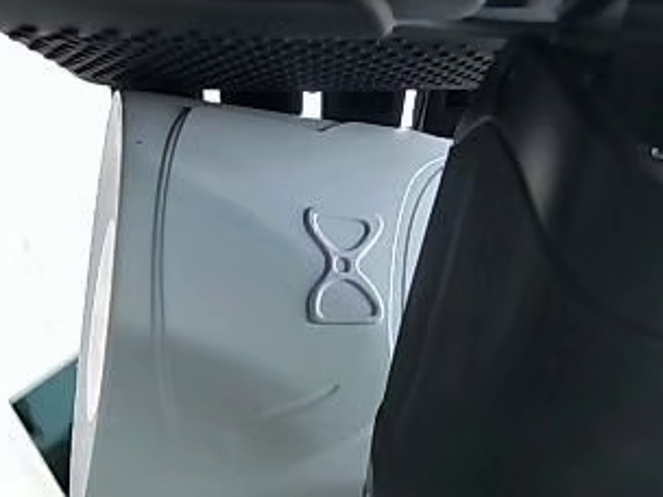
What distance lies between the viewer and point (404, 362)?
0.248ft

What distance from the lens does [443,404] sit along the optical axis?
0.228 feet

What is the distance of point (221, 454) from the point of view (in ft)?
0.305

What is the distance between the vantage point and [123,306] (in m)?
0.088

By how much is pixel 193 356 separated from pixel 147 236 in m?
0.017

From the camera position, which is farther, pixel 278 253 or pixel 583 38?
pixel 278 253

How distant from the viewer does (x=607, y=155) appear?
51 mm

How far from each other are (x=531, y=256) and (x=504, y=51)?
0.067 ft

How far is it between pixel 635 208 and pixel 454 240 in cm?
2.0

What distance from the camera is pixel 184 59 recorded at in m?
0.080

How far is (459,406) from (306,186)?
0.039 metres

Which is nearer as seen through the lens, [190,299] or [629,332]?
[629,332]

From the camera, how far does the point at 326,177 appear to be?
0.095 m

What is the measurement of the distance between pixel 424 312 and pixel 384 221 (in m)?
0.025

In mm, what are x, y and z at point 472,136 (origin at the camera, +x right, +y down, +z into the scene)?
(14, -11, 65)

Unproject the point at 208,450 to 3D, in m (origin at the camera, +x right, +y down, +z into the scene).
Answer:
(-0.017, 0.028, 0.093)

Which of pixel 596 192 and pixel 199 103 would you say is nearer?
pixel 596 192

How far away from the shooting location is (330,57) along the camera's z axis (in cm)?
7.9

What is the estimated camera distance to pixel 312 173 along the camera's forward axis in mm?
94

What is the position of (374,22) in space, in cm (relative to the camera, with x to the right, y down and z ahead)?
(0.4, -2.1, 5.9)
